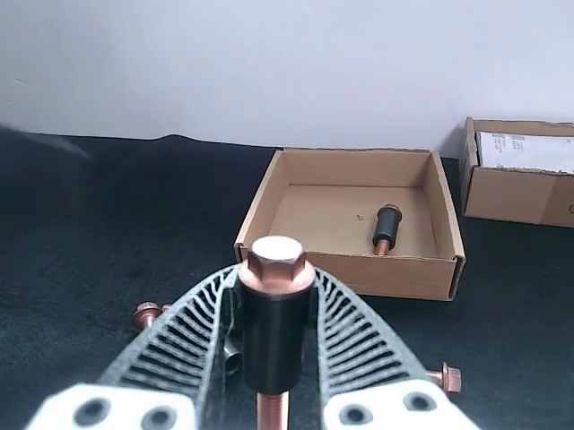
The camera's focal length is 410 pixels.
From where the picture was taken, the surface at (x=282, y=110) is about 47.4cm away.
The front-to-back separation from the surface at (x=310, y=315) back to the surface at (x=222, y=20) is 31.4cm.
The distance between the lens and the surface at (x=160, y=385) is 8.3cm.
